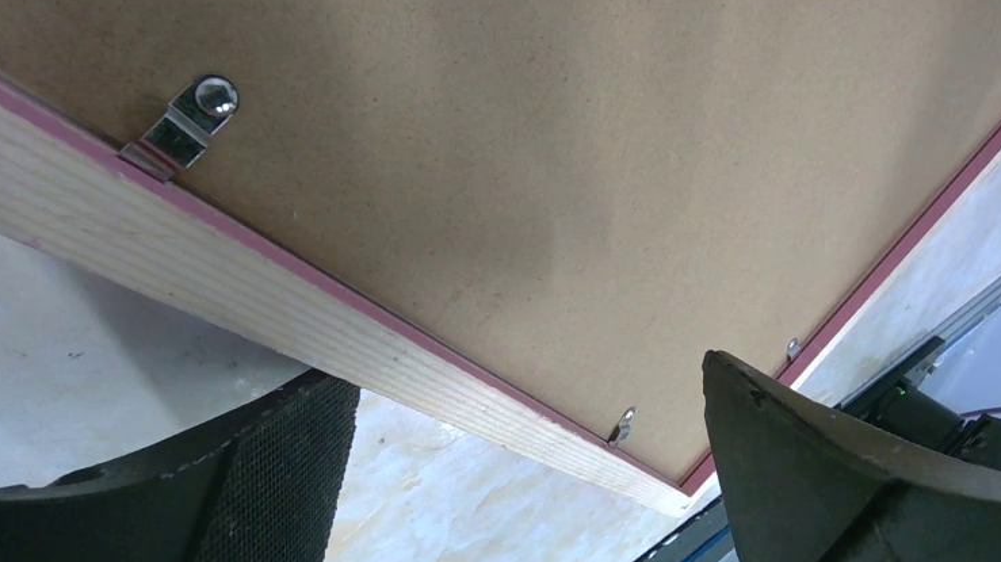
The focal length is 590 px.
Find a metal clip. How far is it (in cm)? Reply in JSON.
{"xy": [164, 152], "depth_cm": 9.5}
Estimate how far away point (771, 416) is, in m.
0.105
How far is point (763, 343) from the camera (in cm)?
30.0
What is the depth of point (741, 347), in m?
0.286
